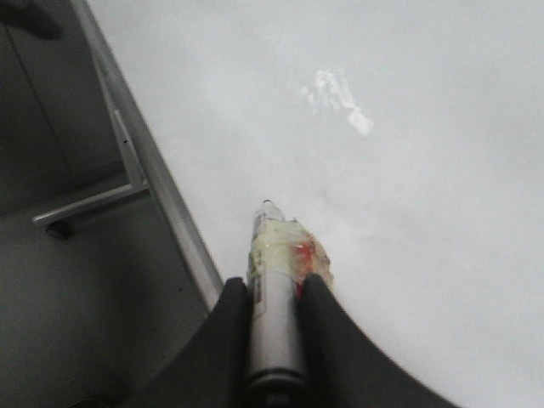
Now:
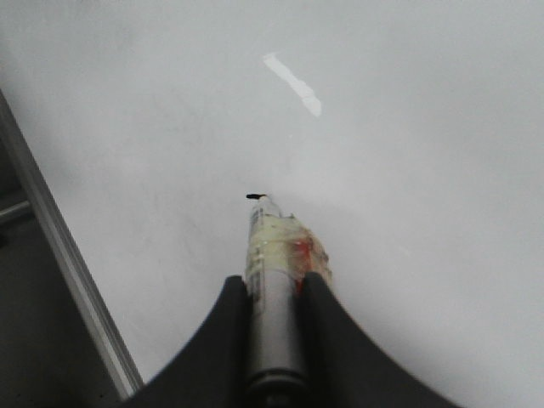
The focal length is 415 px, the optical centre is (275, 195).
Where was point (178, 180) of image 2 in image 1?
[308, 165]
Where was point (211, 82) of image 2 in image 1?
[344, 80]
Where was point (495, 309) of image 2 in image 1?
out of view
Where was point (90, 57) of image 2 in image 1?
[228, 62]
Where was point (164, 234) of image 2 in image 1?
[291, 212]
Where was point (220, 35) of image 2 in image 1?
[356, 40]
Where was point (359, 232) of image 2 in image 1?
[491, 209]
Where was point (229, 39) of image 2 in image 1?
[365, 44]
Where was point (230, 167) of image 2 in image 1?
[360, 153]
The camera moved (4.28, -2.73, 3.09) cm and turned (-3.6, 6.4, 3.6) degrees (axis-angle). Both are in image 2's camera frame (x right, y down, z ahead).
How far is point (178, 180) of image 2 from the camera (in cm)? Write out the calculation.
Match in image 1: (308, 165)
Lens distortion: small
Without the rotation = (308, 165) rotated by (3.6, -6.4, -3.6) degrees = (259, 138)
Disparity in x = 259 − 178 = 81 px
Pixels from centre = 259 − 275 = -16 px
Depth = (focal length × move right − pixels from centre × move ahead) / disparity = (415 × 4.28 − (-16) × 3.09) / 81 = (1776.2 − (-49.44)) / 81 = 1825.64 / 81 = 22.5 cm
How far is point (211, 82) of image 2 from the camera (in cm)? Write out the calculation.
Match in image 1: (344, 80)
Lens distortion: small
Without the rotation = (344, 80) rotated by (3.6, -6.4, -3.6) degrees = (290, 50)
Disparity in x = 290 − 211 = 79 px
Pixels from centre = 290 − 275 = 15 px
Depth = (focal length × move right − pixels from centre × move ahead) / disparity = (415 × 4.28 − 15 × 3.09) / 79 = (1776.2 − 46.35) / 79 = 1729.85 / 79 = 21.9 cm
